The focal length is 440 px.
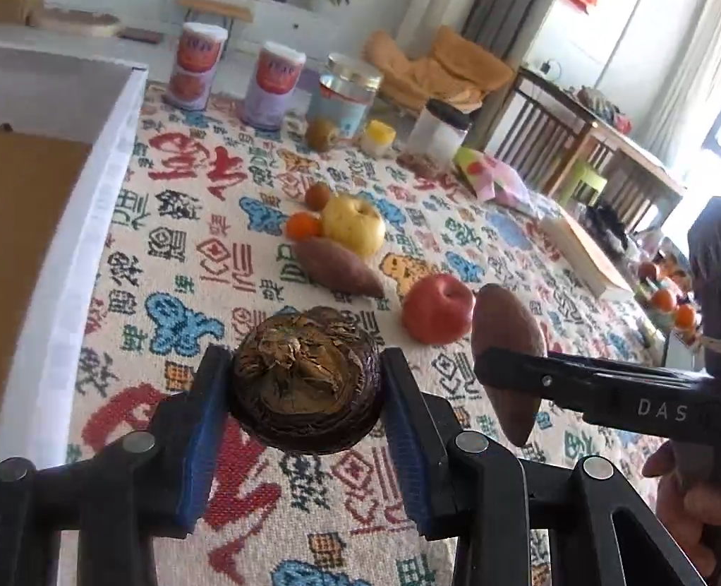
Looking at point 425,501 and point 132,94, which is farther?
point 132,94

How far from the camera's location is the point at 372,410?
110 mm

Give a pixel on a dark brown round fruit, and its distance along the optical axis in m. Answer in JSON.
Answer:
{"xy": [300, 395], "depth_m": 0.103}

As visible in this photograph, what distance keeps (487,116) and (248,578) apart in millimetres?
2829

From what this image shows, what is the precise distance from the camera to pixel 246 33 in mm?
2379

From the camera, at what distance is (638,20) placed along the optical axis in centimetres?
223.7

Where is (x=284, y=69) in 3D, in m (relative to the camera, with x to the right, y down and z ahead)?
(-0.097, -0.301, 0.527)

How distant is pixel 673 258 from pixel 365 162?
1.317m

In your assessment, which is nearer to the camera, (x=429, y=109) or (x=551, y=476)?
(x=551, y=476)

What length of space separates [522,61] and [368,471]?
107.58 inches

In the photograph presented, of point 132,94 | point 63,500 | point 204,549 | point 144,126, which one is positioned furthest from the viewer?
point 144,126

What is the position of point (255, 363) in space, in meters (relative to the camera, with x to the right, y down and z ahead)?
(-0.026, 0.018, 0.106)

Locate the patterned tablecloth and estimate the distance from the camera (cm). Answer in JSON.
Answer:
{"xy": [251, 486], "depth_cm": 24.4}

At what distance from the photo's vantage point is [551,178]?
6.916ft

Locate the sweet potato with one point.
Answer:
(508, 323)

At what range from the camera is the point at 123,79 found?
0.347 m

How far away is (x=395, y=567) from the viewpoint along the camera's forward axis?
0.243 meters

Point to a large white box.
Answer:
(96, 218)

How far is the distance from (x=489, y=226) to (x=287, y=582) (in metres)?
0.592

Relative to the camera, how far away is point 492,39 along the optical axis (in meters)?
2.409

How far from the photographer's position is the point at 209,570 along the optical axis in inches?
7.70
